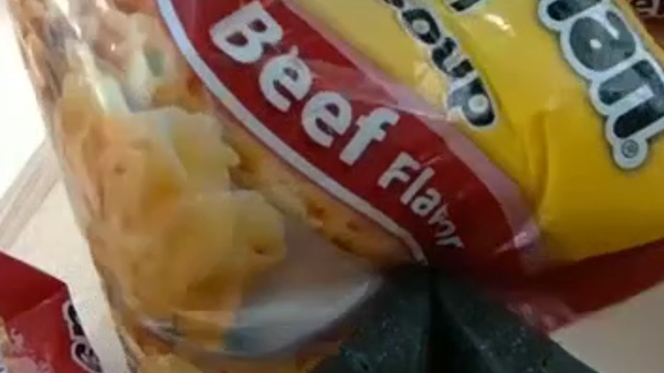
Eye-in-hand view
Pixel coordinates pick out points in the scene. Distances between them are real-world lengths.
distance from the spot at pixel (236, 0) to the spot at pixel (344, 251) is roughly 40 millimetres
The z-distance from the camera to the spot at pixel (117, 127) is 90 millimetres.
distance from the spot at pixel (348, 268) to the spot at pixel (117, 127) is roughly 40 millimetres
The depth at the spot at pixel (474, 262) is 97 millimetres.
